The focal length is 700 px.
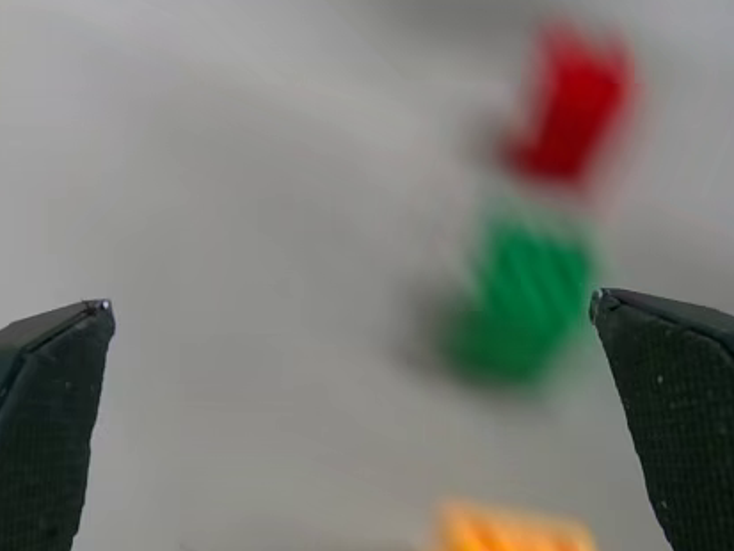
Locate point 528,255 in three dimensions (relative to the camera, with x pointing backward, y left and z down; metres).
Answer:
(-0.192, -0.043, -0.005)

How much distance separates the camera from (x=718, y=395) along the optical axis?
7.8cm

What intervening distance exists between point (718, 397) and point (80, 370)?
0.243 ft

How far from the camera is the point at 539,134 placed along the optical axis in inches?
9.23

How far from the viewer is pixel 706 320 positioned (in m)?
0.09

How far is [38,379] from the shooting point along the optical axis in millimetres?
71

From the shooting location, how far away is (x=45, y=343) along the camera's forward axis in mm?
76

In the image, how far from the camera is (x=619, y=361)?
101mm

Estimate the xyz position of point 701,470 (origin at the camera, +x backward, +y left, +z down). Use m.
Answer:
(-0.081, -0.037, 0.022)

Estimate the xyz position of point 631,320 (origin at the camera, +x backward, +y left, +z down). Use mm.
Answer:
(-97, -35, 6)

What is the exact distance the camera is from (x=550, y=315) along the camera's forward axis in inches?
7.23

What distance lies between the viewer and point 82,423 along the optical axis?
0.281ft

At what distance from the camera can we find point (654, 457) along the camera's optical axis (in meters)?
0.09
